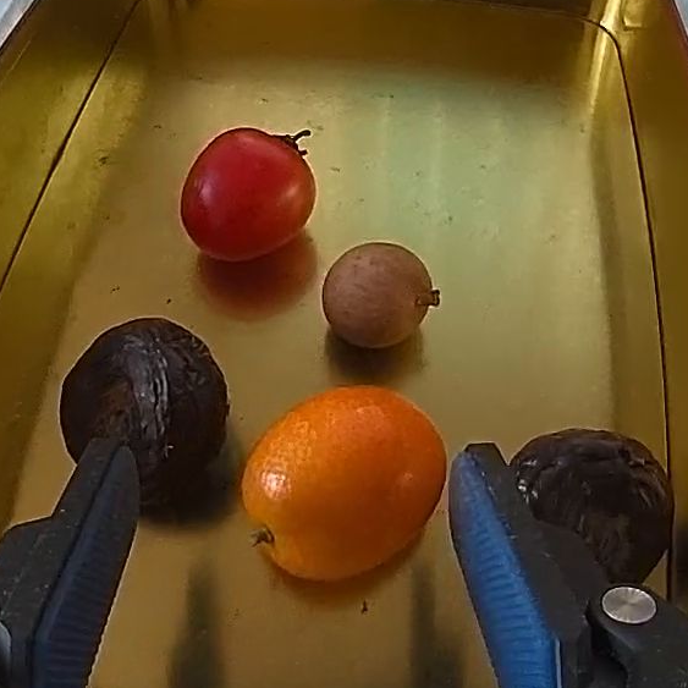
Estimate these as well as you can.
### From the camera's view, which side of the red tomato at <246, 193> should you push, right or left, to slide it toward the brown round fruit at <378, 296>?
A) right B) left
B

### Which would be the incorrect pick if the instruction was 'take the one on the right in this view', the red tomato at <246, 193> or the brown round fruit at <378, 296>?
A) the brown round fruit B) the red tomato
B

